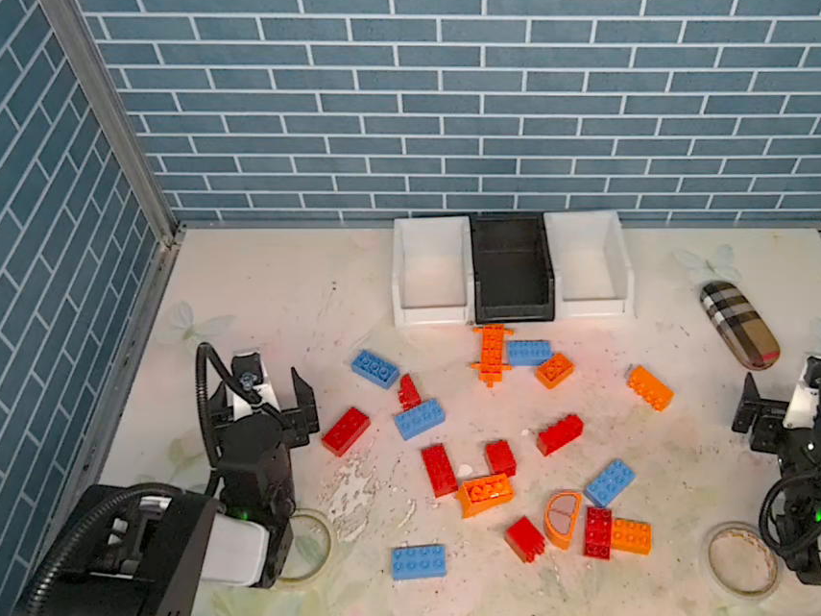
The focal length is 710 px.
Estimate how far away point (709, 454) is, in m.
0.965
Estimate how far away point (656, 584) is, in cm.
85.4
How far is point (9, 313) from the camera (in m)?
0.851
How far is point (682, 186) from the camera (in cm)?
121.2
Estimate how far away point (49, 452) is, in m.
0.937
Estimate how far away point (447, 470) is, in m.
0.926
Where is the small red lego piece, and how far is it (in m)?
(410, 397), 0.981 m
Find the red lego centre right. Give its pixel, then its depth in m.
(563, 433), 0.963 m
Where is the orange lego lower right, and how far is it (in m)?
(634, 535), 0.870 m
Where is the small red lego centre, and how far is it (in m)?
(498, 455), 0.934 m
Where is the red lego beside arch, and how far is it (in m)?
(597, 541), 0.869 m
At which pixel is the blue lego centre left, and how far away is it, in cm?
(415, 420), 97.4 cm
